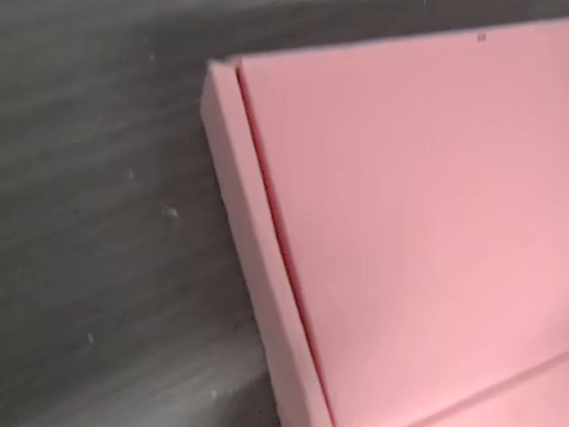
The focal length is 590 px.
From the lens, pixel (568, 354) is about 0.170 m away.
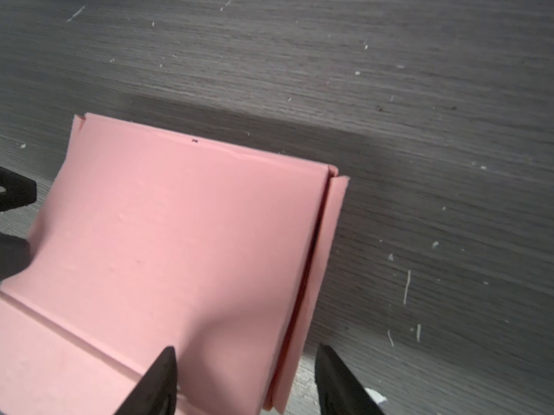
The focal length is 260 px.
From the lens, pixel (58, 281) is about 0.112 m away.
